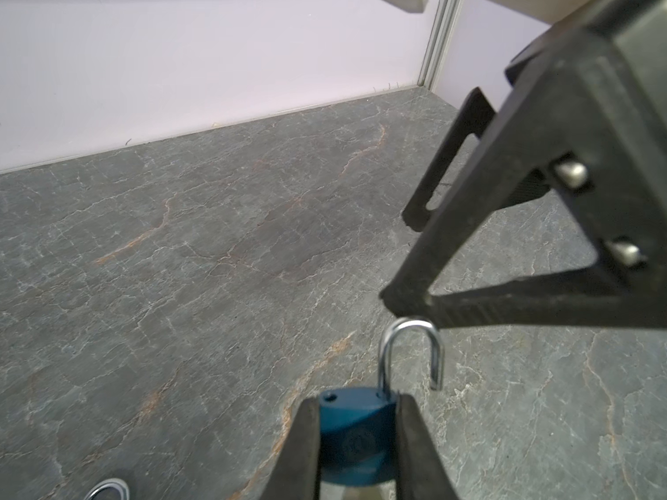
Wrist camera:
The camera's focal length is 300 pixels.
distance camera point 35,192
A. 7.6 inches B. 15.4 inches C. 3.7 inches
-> B
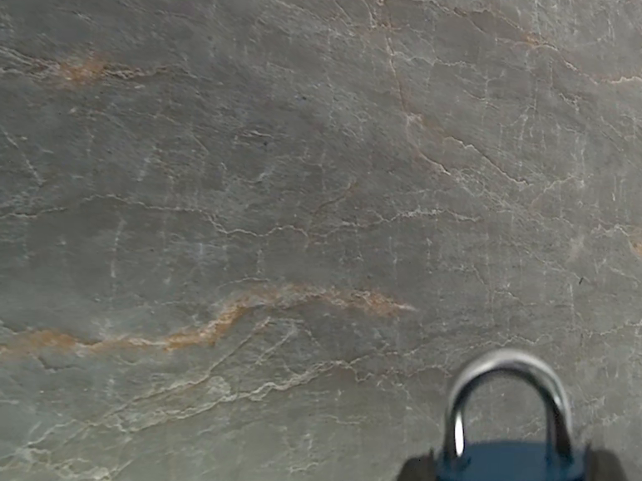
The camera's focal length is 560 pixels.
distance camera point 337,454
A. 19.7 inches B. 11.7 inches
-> B
